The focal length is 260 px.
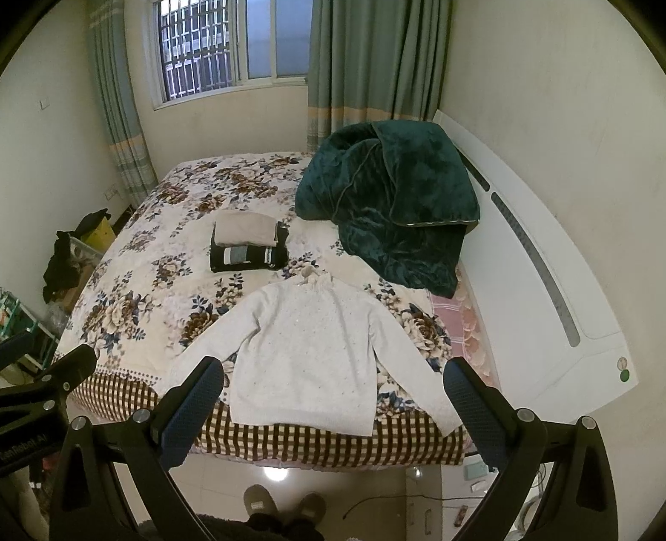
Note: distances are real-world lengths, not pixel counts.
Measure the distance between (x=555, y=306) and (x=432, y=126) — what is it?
3.355 ft

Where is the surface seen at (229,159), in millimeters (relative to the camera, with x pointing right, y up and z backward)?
(-719, 777, -1607)

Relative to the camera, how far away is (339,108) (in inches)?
60.91

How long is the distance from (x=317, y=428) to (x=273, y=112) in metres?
1.897

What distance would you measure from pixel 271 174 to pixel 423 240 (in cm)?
95.2

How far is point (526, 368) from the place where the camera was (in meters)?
0.599

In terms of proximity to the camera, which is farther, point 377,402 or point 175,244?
point 175,244

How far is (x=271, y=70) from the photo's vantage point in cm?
145.2

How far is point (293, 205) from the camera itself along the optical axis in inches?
48.86

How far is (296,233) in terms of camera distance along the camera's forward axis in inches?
44.06

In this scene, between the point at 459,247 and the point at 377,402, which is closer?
the point at 377,402

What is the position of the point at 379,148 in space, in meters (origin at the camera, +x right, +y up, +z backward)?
(0.213, 0.566, -1.104)

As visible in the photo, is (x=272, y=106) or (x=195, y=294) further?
(x=272, y=106)

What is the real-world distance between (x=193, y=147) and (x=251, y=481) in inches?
88.03

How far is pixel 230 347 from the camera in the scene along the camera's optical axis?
2.396 feet

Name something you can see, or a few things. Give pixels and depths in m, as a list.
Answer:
- white headboard (544, 288): 0.593 m

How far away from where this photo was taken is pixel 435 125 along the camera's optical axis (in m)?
1.133

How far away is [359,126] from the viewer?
123.9 centimetres
